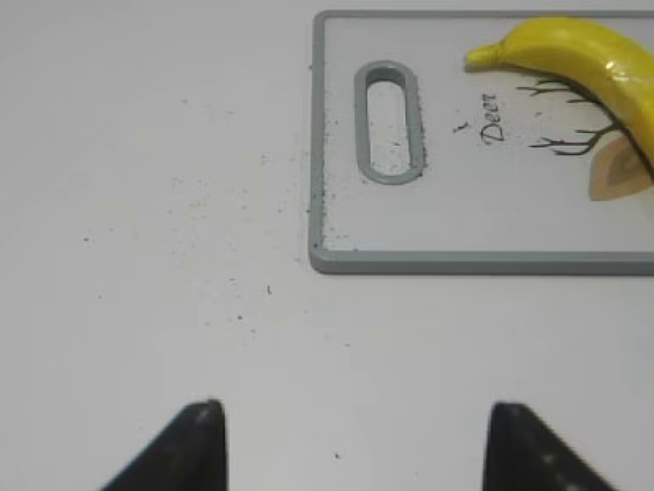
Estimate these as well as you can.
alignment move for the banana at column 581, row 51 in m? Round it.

Shift it 0.14 meters to the right and 0.02 meters up.

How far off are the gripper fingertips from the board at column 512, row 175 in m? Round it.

Approximately 0.35 meters.

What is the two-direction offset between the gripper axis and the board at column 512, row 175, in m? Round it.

The alignment correction needed for the board at column 512, row 175 in the gripper's frame is 0.09 meters to the right and 0.04 meters down.

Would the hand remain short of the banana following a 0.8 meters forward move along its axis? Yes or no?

no

